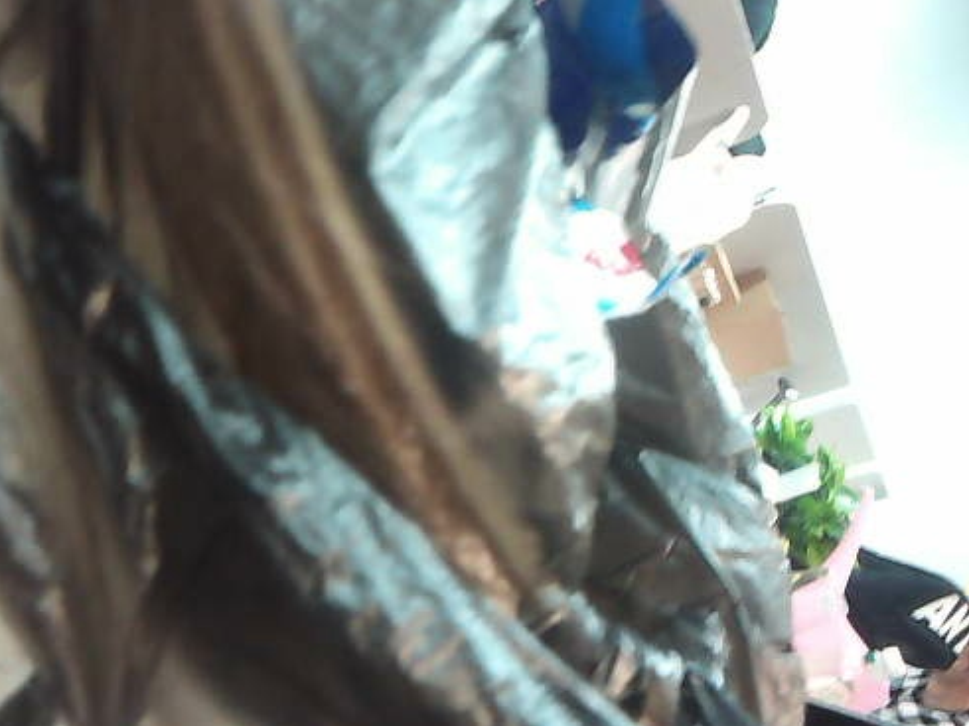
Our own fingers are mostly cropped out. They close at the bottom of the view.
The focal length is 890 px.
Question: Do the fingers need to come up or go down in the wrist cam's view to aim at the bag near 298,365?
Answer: up

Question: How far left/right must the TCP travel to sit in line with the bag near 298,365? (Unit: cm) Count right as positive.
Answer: -0.8

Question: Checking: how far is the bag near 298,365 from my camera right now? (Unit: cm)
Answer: 9.9

